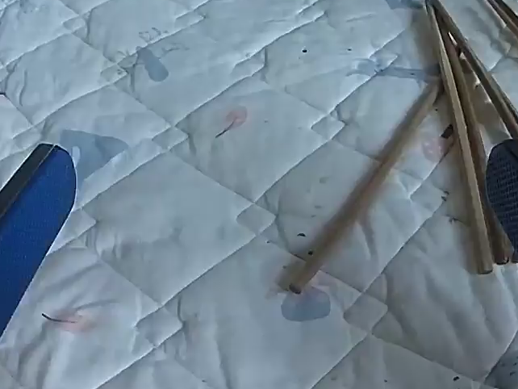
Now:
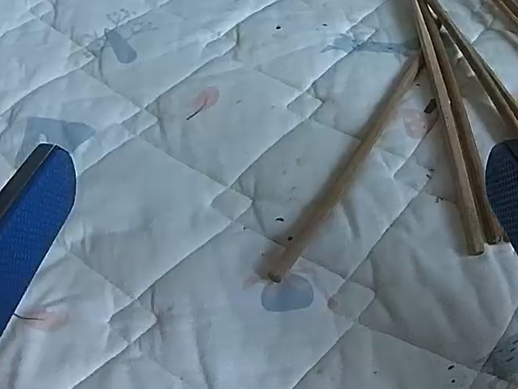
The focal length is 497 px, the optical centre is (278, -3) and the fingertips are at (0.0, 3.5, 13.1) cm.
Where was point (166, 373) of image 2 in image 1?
[190, 375]
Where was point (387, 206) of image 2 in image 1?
[404, 225]
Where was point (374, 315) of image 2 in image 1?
[387, 328]
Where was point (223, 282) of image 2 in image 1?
[246, 292]
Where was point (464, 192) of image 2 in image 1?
[476, 214]
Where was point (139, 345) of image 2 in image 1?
[164, 349]
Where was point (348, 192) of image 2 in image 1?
[367, 211]
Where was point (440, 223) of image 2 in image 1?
[453, 243]
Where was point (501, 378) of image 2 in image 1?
out of view
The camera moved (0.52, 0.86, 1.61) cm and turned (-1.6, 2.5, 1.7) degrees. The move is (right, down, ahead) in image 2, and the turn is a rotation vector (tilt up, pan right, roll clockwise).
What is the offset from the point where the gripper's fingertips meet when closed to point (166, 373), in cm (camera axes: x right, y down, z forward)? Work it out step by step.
Match in image 1: (190, 375)
Lens distortion: too large to triangulate
Estimated depth: about 18.2 cm
Right of the camera: about -5.3 cm
Down from the camera: about 17.9 cm
Offset = (right, down, depth) - fingertips = (-5.3, 17.9, 18.2) - (0.0, 3.5, 13.1) = (-5.3, 14.4, 5.1) cm
If I closed now, would that point be between the fingertips? no
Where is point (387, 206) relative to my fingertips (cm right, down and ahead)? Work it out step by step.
Match in image 1: (404, 225)
Lens distortion: too large to triangulate
Estimated depth: about 26.2 cm
Right of the camera: about 6.3 cm
Down from the camera: about 11.9 cm
Offset = (right, down, depth) - fingertips = (6.3, 11.9, 26.2) - (0.0, 3.5, 13.1) = (6.3, 8.4, 13.1) cm
If I closed now, would that point be between the fingertips? no
